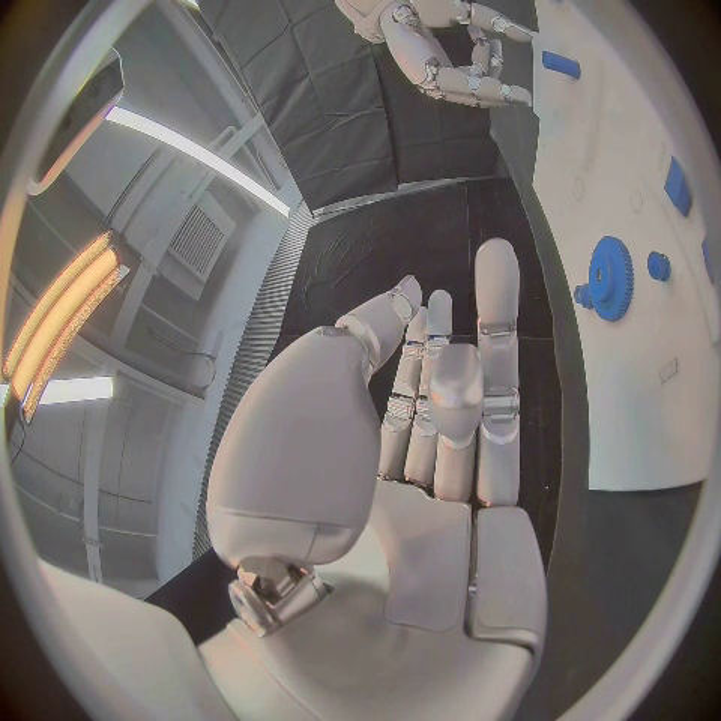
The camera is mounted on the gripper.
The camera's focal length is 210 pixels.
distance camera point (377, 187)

1.095 m.

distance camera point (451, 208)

0.868 m.

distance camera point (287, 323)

1.088 m.

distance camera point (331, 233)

1.213 m.

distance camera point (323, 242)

1.211 m.

